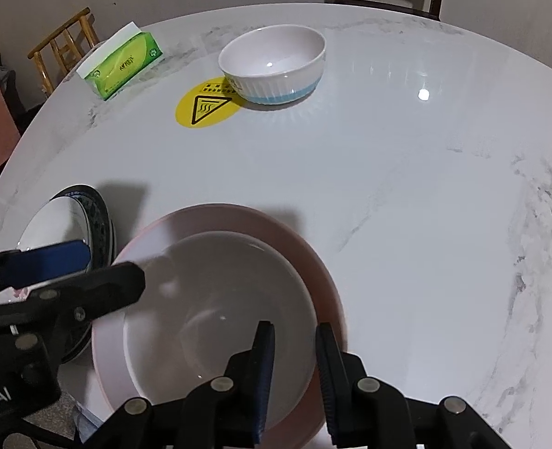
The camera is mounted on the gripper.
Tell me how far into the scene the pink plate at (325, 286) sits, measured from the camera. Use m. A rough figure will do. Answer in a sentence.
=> The pink plate at (325, 286) lies at roughly 0.13 m from the camera.
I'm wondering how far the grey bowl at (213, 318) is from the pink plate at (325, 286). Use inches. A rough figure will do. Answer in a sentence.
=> The pink plate at (325, 286) and the grey bowl at (213, 318) are 3 in apart.
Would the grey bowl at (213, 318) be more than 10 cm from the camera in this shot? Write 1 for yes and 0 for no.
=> 1
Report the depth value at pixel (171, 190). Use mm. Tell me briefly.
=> Pixel (171, 190) sits 276 mm from the camera.
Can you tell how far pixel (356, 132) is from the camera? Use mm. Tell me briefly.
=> The depth of pixel (356, 132) is 266 mm.
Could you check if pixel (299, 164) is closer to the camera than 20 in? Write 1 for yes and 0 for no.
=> 1
